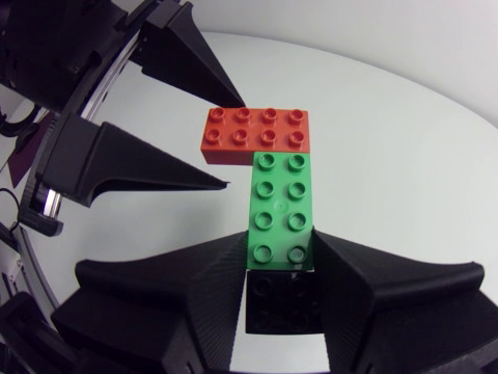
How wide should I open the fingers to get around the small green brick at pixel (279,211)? About 3.2 centimeters across.
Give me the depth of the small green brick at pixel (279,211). The depth is 12.0 centimeters.
